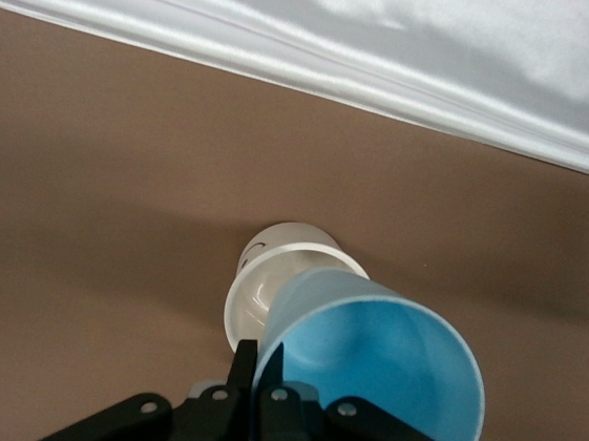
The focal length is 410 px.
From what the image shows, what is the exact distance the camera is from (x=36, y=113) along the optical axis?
11.43 inches

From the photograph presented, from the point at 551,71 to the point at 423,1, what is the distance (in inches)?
4.42

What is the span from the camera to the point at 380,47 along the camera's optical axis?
0.295 meters

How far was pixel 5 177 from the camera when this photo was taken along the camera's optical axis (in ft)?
0.974

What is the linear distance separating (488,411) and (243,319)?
0.252m

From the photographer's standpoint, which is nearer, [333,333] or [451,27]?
[333,333]

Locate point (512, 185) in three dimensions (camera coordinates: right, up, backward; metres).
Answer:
(0.174, 0.028, -0.326)

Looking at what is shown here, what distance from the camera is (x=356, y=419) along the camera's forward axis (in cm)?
10.6

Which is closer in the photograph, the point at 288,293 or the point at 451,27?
the point at 288,293

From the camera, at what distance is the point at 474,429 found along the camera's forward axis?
0.133 meters

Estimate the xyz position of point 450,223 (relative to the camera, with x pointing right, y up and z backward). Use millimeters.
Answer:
(125, -2, -328)

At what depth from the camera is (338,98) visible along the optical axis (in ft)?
0.996

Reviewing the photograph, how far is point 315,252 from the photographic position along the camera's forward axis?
11.04 inches

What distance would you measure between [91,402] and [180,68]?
0.282 meters

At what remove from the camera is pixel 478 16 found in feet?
0.975

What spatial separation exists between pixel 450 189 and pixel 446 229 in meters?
0.032

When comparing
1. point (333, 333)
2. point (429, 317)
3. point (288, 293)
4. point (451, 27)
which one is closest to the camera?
point (429, 317)

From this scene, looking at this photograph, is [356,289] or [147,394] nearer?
[147,394]

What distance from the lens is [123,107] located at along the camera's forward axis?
0.294 meters

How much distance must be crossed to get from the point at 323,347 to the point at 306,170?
5.84 inches

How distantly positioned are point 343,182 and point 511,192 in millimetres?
136

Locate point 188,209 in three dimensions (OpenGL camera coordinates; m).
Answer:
(-0.082, 0.008, -0.312)

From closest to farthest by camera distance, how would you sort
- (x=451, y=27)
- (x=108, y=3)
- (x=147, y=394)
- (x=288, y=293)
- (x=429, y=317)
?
(x=147, y=394), (x=429, y=317), (x=288, y=293), (x=108, y=3), (x=451, y=27)
